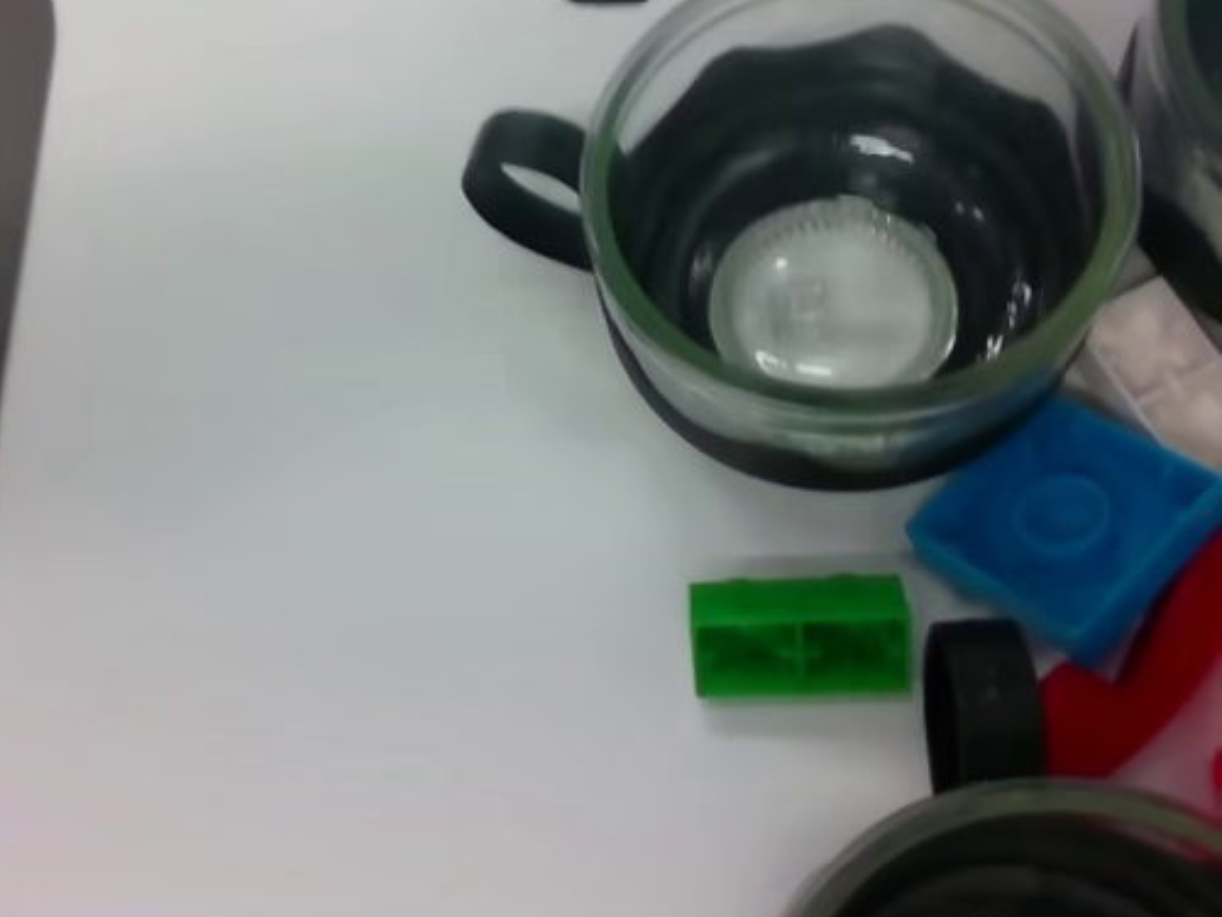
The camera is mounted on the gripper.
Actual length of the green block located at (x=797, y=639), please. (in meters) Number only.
0.032
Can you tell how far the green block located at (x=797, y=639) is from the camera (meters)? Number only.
0.223
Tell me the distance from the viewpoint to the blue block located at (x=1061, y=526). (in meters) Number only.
0.223
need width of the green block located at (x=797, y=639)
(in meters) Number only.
0.018
